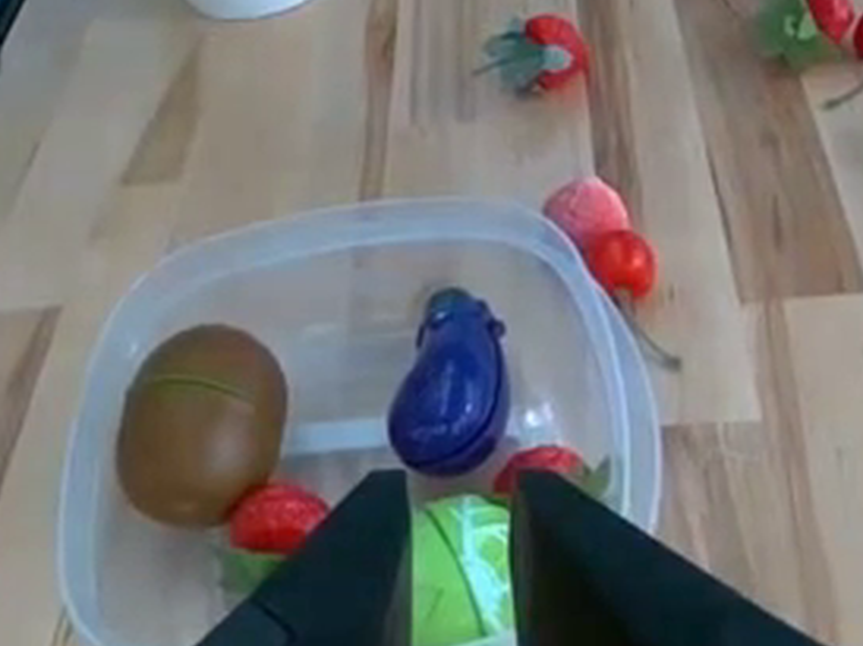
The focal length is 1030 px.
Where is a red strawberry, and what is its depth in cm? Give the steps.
Position in the image: (275, 518)
Edges: (242, 551), (304, 489)
Span in the image = √((304 - 242)² + (551 - 489)²) = 88 px
Actual span ≈ 2.6 cm
Depth = focal length · actual span / span in the image = 1030 · 2.6 / 88 = 30.4 cm
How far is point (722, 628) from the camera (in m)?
0.070
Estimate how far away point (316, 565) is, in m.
0.082
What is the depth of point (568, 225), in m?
0.374
